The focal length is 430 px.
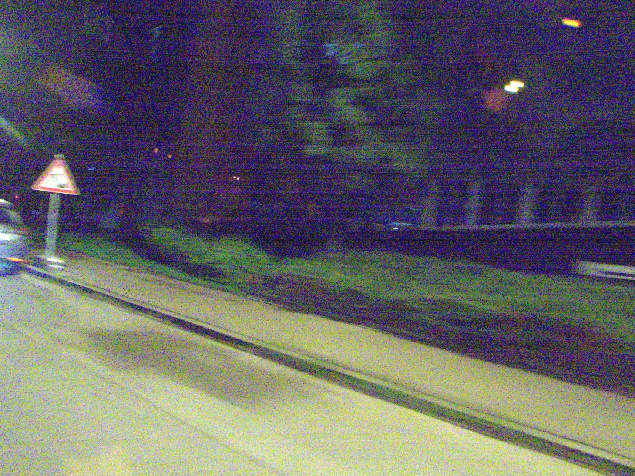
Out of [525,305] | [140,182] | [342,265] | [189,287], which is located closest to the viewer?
[525,305]

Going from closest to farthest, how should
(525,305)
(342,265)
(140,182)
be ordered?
(525,305) < (342,265) < (140,182)

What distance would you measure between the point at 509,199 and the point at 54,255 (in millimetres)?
22475

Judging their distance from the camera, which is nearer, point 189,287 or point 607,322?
point 607,322

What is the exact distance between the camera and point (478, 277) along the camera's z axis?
29.6 ft

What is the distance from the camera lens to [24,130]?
16.7m

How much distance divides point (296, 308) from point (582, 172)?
14.8 meters

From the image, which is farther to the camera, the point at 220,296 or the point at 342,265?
the point at 342,265

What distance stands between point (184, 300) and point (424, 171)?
20.4 ft

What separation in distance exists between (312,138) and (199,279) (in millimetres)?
4341

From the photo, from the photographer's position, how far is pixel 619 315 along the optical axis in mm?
7359

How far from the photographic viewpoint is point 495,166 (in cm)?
1961

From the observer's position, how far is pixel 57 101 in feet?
52.3

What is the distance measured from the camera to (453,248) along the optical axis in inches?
814

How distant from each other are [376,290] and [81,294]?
5.65 metres

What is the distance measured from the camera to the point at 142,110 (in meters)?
18.7

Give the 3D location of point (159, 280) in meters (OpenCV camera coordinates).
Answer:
(-3.67, 0.97, 10.33)

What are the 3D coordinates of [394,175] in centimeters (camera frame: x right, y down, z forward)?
(172, -133, 951)

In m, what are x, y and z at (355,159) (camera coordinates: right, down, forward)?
(0.85, -1.64, 9.38)

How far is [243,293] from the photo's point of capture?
9.64m

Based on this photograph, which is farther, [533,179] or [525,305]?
[533,179]

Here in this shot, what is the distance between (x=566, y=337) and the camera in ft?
22.3

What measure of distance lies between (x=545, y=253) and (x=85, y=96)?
19.4 metres
